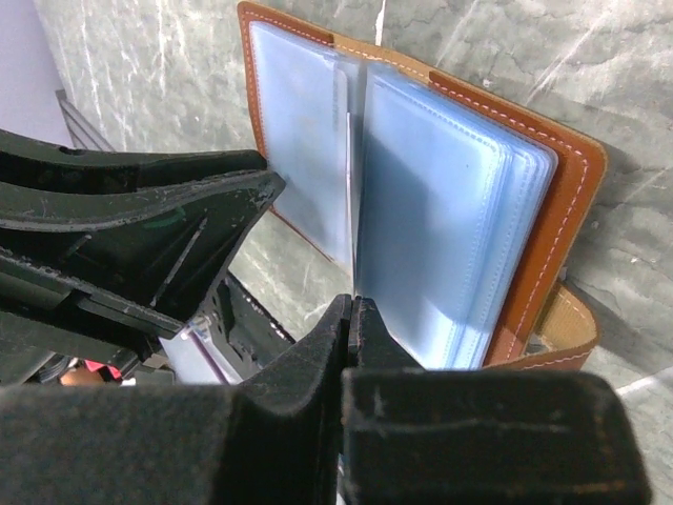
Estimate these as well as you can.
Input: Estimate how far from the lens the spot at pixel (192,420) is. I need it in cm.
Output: 3.3
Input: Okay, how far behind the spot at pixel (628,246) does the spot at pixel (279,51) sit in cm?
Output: 6.7
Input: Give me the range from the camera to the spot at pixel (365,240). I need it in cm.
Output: 17.6
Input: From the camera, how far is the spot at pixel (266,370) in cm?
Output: 8.6
